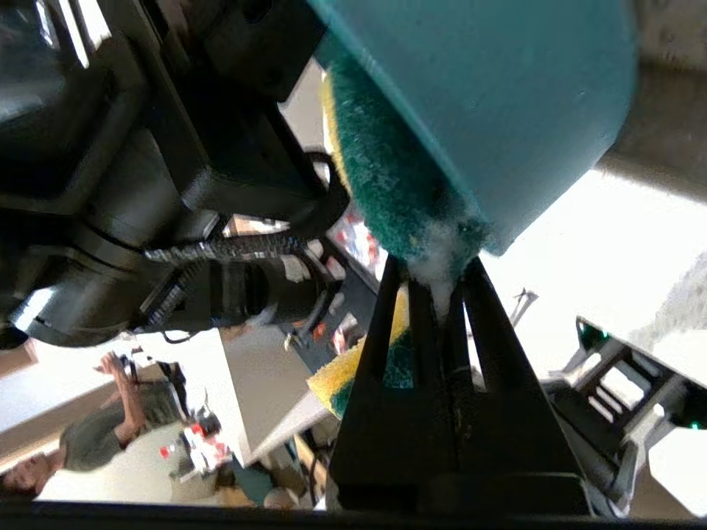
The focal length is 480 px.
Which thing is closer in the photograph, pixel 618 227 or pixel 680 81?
pixel 618 227

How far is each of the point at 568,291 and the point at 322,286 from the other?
330 mm

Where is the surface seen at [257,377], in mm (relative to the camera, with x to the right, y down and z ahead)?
(-324, 383, 1630)

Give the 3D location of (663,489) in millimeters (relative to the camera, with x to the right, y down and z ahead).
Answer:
(680, 494, 980)

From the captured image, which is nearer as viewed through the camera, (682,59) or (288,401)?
(682,59)

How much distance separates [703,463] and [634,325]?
35.28 inches

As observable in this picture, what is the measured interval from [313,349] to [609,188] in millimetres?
439

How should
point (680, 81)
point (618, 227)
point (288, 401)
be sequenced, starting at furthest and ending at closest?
point (288, 401) > point (680, 81) > point (618, 227)

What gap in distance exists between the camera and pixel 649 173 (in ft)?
0.743

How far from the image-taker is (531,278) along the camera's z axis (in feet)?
0.994

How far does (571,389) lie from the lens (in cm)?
83.1

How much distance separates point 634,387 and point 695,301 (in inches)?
29.27

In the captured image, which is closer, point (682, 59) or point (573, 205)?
point (573, 205)

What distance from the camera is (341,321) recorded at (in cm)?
57.2

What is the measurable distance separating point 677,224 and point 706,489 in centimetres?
98.2

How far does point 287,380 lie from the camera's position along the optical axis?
1.731m

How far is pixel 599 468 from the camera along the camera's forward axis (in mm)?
503

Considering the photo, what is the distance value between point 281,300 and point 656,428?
2.974 feet

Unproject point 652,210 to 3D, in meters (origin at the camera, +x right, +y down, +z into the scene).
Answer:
(0.152, -0.028, 0.228)

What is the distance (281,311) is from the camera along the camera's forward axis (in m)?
0.542

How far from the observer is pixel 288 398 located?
174.0 centimetres

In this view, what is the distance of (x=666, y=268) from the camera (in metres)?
0.233

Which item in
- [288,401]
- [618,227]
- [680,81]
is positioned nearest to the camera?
[618,227]
